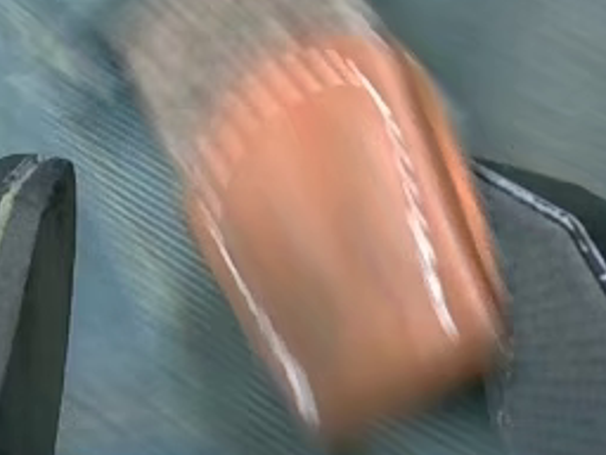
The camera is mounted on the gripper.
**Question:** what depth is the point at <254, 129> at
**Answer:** 9.4 cm.

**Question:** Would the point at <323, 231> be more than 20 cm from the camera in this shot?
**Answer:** No.

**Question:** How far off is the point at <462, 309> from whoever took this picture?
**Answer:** 8.6 cm.

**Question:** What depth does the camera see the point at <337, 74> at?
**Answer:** 9.3 cm.

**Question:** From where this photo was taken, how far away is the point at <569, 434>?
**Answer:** 7.7 cm.

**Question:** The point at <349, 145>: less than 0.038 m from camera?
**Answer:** No.

